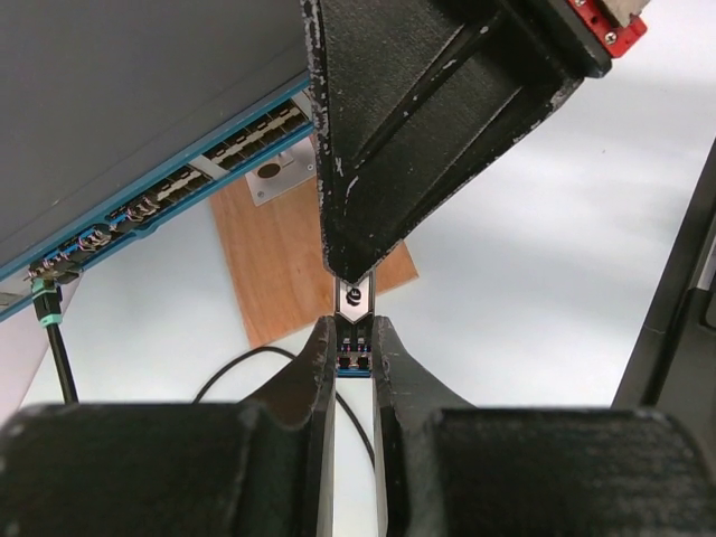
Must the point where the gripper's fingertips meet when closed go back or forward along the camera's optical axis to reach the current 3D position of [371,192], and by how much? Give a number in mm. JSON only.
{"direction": "back", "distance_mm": 23}

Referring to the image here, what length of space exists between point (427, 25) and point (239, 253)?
48.5cm

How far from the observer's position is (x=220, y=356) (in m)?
0.553

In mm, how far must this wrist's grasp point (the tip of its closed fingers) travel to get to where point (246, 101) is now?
140

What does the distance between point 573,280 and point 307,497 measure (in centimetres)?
45.2

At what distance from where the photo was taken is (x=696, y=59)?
452 mm

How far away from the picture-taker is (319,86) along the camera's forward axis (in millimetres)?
115

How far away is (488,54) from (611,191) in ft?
1.366

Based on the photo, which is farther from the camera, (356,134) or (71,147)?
(71,147)

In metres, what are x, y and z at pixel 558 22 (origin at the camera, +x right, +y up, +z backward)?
(0.044, 0.055, -0.096)

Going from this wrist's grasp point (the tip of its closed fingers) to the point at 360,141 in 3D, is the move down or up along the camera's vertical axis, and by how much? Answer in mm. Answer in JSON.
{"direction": "up", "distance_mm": 54}

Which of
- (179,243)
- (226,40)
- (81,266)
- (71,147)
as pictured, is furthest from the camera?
(179,243)

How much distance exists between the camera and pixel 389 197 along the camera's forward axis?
0.127m

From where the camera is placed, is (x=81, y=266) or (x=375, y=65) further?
(x=81, y=266)

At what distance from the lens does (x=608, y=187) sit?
457 mm

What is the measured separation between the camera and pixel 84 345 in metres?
0.619

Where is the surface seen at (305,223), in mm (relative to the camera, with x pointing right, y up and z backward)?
(-69, 60, -540)

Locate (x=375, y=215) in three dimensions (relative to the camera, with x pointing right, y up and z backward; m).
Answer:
(0.004, 0.017, -0.130)

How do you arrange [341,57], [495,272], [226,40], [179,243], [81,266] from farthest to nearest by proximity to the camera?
[179,243], [495,272], [81,266], [226,40], [341,57]

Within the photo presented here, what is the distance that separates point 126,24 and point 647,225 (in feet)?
1.576

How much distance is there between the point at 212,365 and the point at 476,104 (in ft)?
1.697

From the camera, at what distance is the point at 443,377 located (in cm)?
47.3

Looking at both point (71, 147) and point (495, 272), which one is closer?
point (71, 147)

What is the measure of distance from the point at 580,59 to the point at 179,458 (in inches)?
4.34

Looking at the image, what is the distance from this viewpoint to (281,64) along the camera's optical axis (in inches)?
8.67

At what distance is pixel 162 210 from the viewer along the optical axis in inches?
10.73

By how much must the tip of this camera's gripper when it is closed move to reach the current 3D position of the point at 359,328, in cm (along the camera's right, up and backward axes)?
(0.1, -0.1, 0.0)
